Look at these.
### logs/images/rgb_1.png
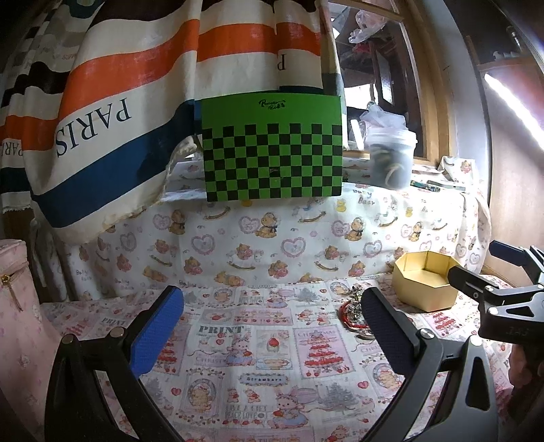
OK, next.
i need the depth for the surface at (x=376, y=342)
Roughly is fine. 187 millimetres
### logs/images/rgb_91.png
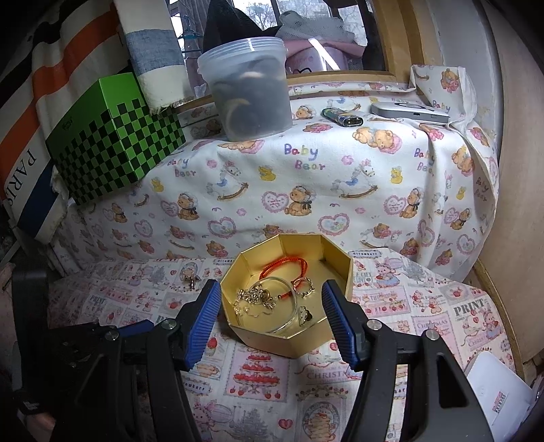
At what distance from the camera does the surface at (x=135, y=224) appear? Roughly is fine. 267 millimetres
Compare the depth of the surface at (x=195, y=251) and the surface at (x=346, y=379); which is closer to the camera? The surface at (x=346, y=379)
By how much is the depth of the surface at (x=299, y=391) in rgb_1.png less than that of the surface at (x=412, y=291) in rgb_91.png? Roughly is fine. 42 millimetres
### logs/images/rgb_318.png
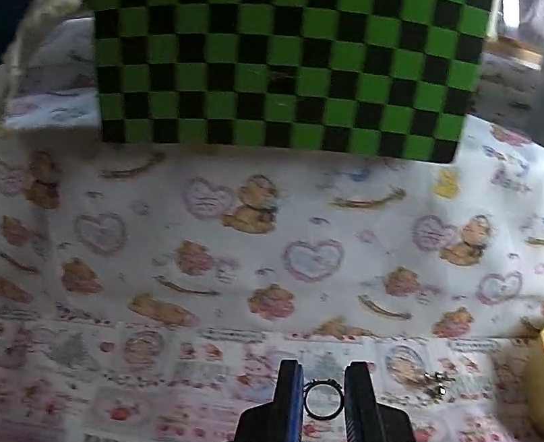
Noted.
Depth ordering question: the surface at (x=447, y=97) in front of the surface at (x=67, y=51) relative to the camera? Yes
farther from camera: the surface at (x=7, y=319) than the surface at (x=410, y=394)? Yes
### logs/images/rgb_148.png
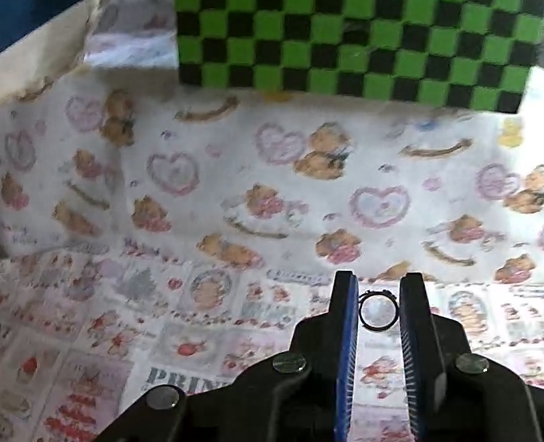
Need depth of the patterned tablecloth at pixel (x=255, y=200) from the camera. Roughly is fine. 259 millimetres
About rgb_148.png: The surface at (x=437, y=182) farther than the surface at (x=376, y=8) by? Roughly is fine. 74 millimetres
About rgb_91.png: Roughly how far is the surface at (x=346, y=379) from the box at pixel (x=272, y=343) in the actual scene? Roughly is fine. 69 millimetres
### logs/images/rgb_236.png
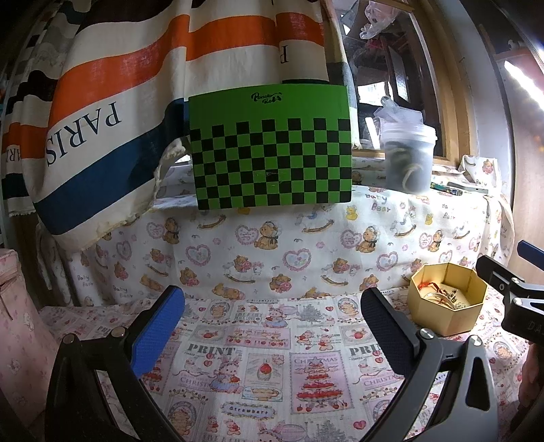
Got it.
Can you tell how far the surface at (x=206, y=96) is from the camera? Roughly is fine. 184 millimetres
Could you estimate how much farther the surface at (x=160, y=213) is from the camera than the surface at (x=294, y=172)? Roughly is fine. 45 millimetres
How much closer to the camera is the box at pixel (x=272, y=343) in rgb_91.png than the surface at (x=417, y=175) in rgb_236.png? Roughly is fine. 98 millimetres
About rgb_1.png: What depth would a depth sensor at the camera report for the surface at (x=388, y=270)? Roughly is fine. 329 millimetres
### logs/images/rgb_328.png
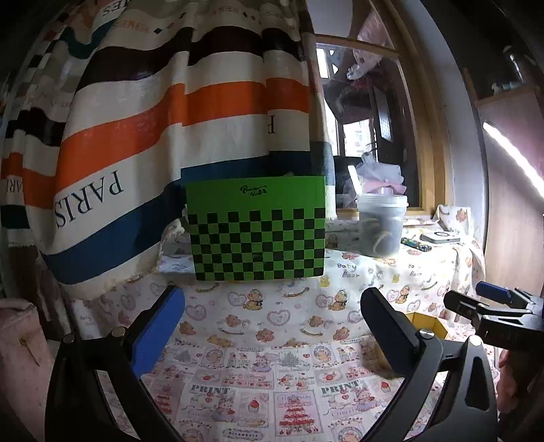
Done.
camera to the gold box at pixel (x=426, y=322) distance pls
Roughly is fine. 268 millimetres
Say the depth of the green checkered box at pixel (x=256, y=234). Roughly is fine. 257 millimetres
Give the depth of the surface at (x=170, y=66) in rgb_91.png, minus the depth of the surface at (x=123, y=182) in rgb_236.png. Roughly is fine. -51 millimetres
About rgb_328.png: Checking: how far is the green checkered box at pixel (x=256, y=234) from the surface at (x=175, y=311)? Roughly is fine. 170 millimetres
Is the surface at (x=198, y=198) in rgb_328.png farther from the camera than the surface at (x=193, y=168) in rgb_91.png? Yes
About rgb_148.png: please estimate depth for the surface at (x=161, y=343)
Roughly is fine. 240 millimetres
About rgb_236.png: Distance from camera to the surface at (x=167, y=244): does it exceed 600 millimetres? No
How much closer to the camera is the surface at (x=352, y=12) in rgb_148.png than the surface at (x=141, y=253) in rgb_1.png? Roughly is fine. 132 millimetres
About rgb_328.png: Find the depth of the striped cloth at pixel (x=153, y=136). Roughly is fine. 258 millimetres
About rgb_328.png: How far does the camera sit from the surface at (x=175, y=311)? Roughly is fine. 94 millimetres
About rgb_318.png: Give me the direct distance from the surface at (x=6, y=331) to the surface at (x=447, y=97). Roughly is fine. 327 millimetres
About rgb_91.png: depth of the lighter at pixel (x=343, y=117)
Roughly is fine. 179 millimetres
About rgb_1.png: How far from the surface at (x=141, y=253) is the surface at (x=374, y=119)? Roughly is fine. 592 millimetres
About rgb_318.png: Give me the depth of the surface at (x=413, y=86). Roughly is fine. 170 millimetres
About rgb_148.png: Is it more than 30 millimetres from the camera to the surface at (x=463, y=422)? Yes
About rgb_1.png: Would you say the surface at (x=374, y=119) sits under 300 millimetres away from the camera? No
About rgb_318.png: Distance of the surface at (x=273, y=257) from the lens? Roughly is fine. 249 millimetres
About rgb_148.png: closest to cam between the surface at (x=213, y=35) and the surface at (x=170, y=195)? The surface at (x=213, y=35)
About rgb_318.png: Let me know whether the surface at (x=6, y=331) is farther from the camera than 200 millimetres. Yes
